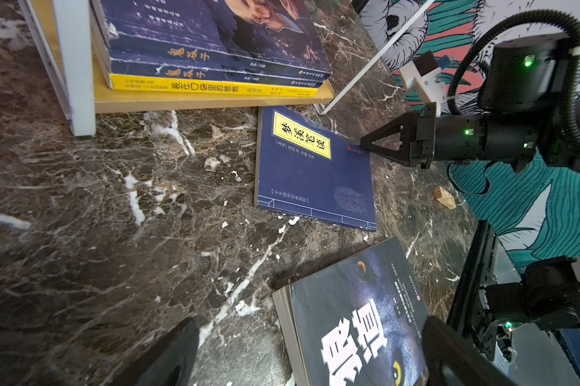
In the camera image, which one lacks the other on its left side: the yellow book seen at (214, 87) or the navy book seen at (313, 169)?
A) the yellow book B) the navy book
A) the yellow book
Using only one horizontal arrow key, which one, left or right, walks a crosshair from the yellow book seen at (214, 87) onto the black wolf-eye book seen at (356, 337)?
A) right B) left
A) right
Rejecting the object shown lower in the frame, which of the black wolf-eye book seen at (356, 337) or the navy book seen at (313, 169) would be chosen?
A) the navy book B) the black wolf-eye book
A) the navy book
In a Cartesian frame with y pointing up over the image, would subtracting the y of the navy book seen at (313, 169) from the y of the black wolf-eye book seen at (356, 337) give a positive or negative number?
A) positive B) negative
B) negative
